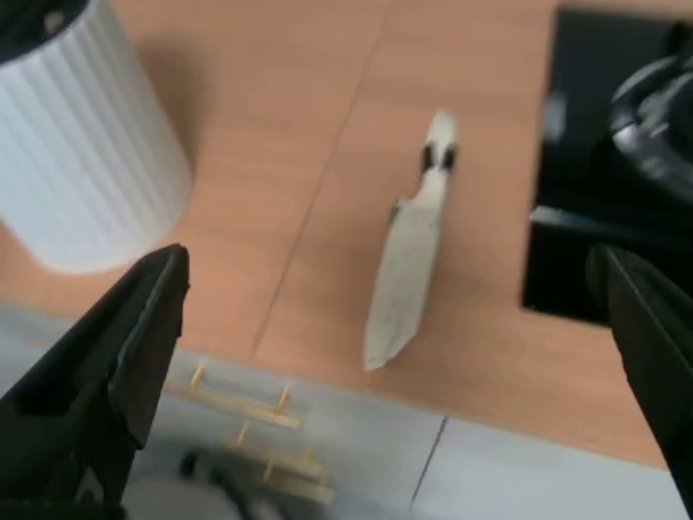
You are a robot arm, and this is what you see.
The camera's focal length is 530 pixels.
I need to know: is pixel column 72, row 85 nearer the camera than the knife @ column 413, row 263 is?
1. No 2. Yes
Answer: 2. Yes
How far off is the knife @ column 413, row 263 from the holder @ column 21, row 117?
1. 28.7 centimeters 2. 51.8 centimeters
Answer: 1. 28.7 centimeters
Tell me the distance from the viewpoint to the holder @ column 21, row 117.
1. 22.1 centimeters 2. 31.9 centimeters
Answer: 2. 31.9 centimeters
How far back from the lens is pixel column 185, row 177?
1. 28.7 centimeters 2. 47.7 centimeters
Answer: 2. 47.7 centimeters
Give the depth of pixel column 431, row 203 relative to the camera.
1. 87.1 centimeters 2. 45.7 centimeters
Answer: 2. 45.7 centimeters
